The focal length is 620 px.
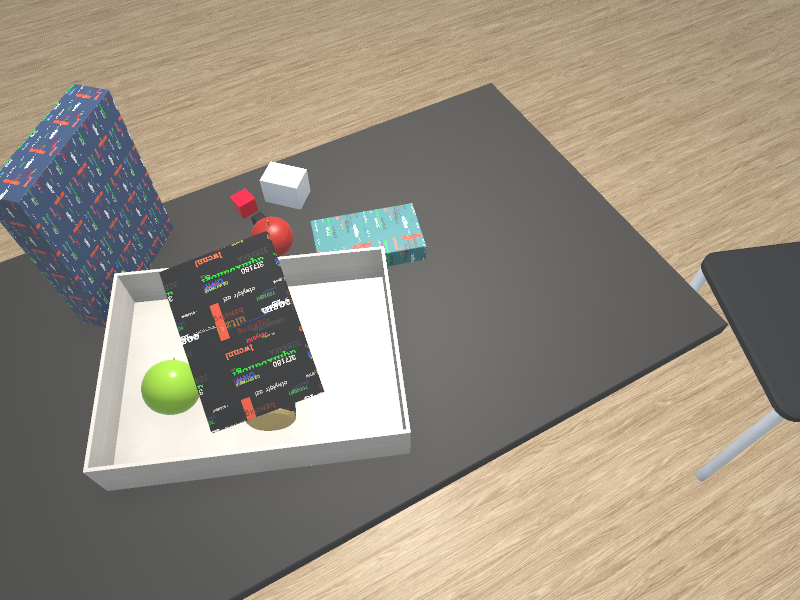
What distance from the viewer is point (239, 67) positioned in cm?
265.2

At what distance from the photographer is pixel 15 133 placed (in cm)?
242.7

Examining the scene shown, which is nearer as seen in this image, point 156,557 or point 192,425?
point 156,557

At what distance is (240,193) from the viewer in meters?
1.063

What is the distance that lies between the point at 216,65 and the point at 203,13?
406 millimetres

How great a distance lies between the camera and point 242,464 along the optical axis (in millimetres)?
795

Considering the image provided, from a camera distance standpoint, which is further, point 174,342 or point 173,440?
point 174,342

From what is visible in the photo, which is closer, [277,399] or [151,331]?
[277,399]

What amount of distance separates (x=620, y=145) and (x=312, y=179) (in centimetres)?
165.3

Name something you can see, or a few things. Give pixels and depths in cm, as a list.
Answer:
- box [83, 201]: 82.4 cm
- cube [244, 203]: 105.1 cm

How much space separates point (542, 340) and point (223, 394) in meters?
0.467

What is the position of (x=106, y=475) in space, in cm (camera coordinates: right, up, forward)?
(-36.3, -21.7, 76.8)

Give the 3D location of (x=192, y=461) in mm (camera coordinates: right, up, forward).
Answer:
(-256, -199, 765)

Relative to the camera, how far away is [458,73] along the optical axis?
8.618ft

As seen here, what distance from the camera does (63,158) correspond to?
771 mm

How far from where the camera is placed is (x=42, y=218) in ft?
2.486

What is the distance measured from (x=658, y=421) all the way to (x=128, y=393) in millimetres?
1436

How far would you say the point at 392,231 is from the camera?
3.310ft
